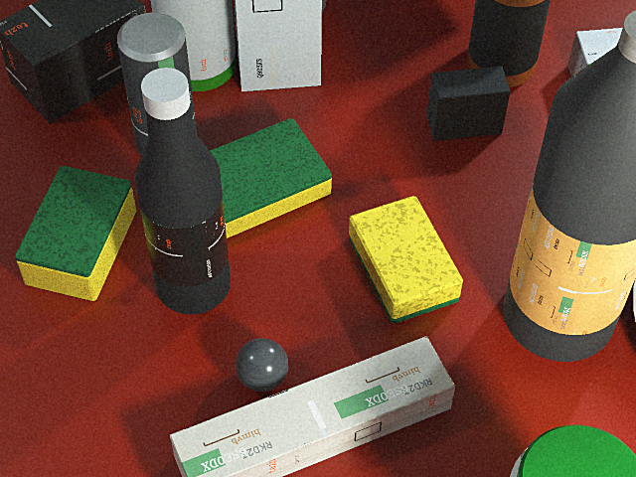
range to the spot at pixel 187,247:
86.9 cm
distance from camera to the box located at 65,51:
100.8 cm
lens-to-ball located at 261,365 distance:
87.4 cm
